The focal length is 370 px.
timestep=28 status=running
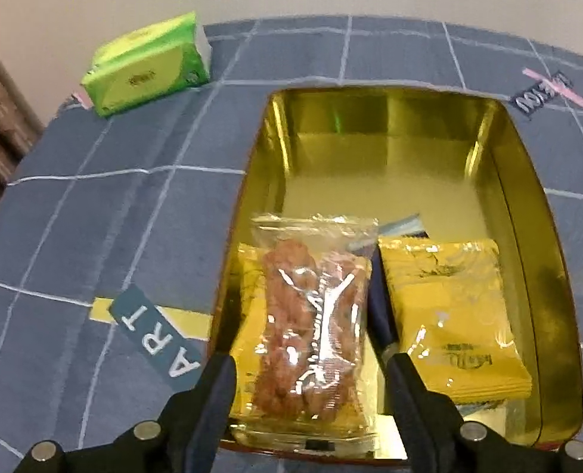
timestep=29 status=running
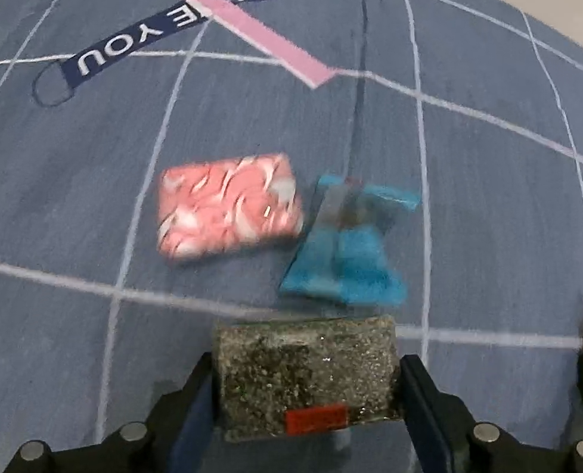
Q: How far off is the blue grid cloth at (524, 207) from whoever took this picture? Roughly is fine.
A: Around 7 inches
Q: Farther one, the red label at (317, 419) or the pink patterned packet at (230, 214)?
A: The pink patterned packet
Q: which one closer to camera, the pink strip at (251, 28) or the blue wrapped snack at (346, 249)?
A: The blue wrapped snack
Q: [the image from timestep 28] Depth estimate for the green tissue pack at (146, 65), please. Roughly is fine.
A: Around 13 inches
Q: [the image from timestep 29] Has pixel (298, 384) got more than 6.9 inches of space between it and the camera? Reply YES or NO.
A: NO
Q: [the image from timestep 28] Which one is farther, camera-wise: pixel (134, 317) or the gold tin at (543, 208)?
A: Pixel (134, 317)
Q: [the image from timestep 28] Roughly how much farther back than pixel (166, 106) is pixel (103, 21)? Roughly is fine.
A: Around 5 inches
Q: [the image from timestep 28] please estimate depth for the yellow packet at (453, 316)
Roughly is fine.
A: Around 6 inches
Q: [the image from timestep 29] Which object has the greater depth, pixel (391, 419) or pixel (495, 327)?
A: Pixel (495, 327)
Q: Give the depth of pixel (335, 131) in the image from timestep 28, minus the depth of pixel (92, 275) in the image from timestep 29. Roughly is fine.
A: 6 inches
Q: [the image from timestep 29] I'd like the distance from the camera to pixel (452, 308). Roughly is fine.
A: Around 6 inches
